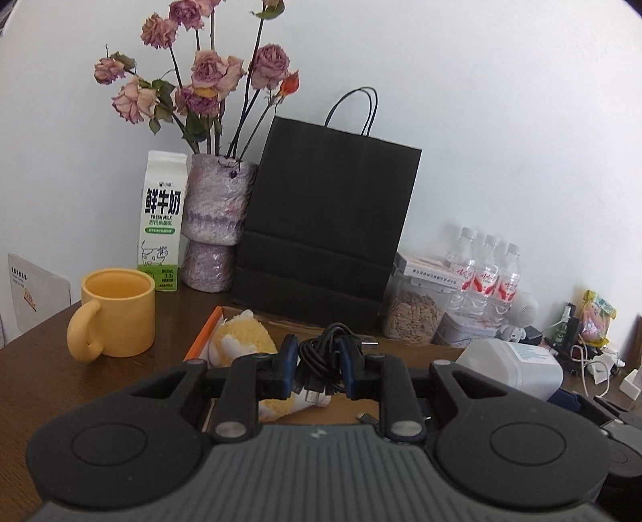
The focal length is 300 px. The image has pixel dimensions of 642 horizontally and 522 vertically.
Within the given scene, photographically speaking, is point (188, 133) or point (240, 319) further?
point (188, 133)

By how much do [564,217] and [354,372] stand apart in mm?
775

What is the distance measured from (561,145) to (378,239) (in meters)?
0.571

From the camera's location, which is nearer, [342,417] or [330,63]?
[342,417]

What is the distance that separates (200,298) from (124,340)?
213mm

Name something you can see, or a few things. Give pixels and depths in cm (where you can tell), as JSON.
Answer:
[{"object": "black paper bag", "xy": [325, 233], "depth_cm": 48.6}, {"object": "milk carton", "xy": [162, 223], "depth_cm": 43.6}, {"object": "yellow-and-white plush toy", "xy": [244, 337], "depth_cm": 25.2}, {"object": "coiled black cable", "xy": [323, 361]}, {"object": "yellow mug", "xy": [116, 319], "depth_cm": 26.4}, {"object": "jug", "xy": [517, 363], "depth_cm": 13.5}]

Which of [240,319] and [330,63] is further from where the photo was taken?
[330,63]

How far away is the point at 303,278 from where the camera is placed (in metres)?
0.503

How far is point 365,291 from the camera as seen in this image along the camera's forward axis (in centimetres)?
50.0

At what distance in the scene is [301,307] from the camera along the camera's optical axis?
1.679 feet

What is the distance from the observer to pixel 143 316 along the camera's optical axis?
0.965ft

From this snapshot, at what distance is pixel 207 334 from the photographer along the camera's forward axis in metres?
0.266

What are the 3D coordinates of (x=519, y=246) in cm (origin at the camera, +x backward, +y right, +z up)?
(-58.1, 46.2, 5.0)

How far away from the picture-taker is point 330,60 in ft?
1.656

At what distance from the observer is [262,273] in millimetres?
504

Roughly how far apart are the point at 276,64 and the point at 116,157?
1.567 ft

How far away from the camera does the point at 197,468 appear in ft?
0.146

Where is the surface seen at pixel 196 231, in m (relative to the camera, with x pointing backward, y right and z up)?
(-0.473, -0.208, 0.062)
